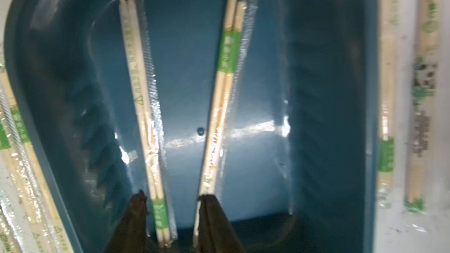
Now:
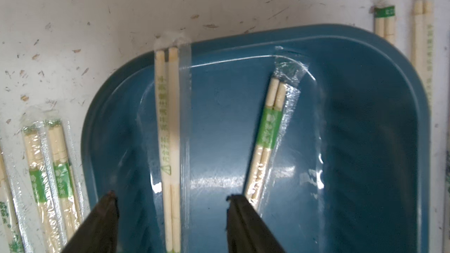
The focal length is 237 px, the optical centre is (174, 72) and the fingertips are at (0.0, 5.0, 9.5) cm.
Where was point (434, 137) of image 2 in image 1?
[401, 50]
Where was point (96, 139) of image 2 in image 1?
[28, 60]
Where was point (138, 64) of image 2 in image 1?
out of view
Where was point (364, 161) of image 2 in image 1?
[323, 72]
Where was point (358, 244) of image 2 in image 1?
[321, 161]
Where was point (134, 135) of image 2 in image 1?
[87, 70]
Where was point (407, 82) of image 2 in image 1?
out of view
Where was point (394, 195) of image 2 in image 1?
[351, 100]
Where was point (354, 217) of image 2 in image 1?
[318, 137]
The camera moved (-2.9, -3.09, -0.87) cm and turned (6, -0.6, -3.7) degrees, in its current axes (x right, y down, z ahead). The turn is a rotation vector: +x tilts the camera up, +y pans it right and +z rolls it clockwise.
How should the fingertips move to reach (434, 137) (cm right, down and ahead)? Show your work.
Same point in image 1: (401, 50)
Lens distortion: small, but non-square pixels can throw off triangulation
Estimated depth ≈ 17.1 cm
Right of the camera ≈ 18.9 cm
Down from the camera ≈ 4.4 cm
Offset = (right, down, depth) - fingertips = (18.9, 4.4, 17.1) - (0.0, 5.0, 9.5) = (18.9, -0.6, 7.6) cm
Between the fingers? no
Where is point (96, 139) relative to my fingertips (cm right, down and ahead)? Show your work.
Same point in image 1: (28, 60)
Lens distortion: small
With the camera's turn undone = (28, 60) rotated by (-6, 0.6, 3.7) degrees = (32, 76)
Disparity in x = 32 - 96 = -64 px
Pixels from centre = 32 - 174 = -142 px
Depth = (focal length × move right - pixels from centre × move ahead) / disparity = (237 × (-2.9) - (-142) × (-0.87)) / (-64) = (-687.3 - 123.54) / (-64) = -810.84 / (-64) = 12.7 cm
Right of the camera ≈ -4.1 cm
Down from the camera ≈ 3.4 cm
Offset = (right, down, depth) - fingertips = (-4.1, 3.4, 12.7) - (0.0, 5.0, 9.5) = (-4.1, -1.6, 3.2) cm
Between the fingers? no
